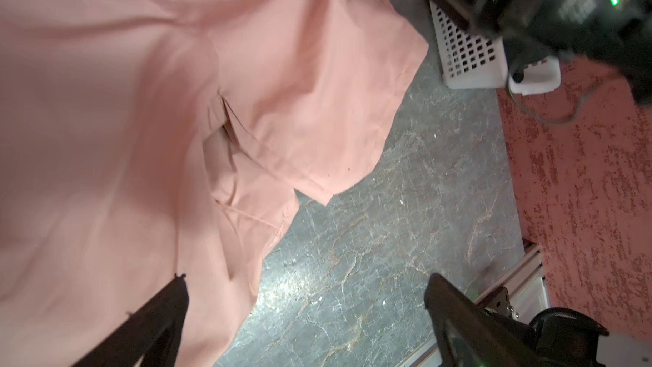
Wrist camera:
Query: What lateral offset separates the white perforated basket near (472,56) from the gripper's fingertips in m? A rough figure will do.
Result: Right: 0.27 m.
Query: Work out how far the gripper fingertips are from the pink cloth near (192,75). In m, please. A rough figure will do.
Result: Roughly 0.18 m.
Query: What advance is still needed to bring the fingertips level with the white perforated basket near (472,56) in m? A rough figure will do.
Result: Roughly 0.34 m.
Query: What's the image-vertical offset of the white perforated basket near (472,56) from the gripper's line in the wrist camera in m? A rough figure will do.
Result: Up: 0.04 m.
